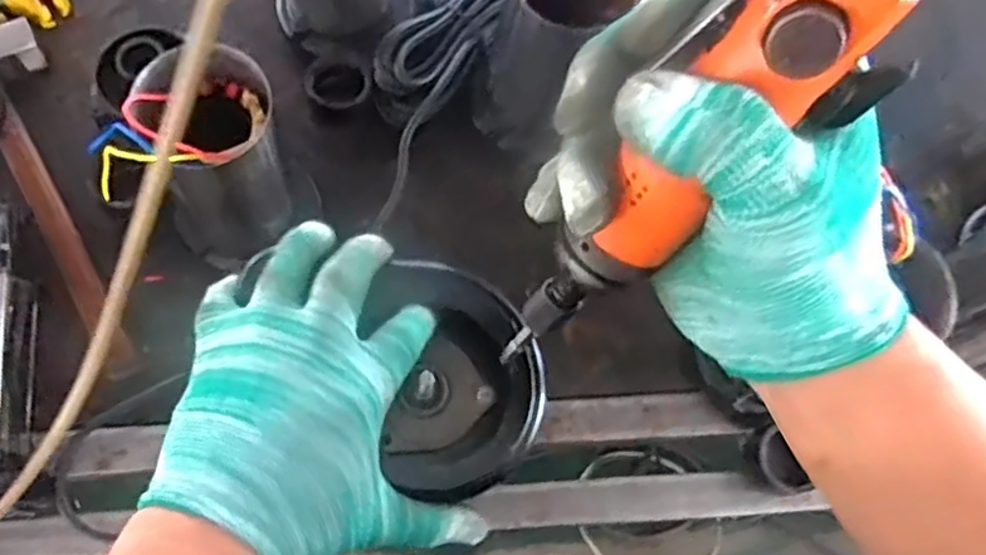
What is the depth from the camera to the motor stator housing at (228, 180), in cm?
56.5
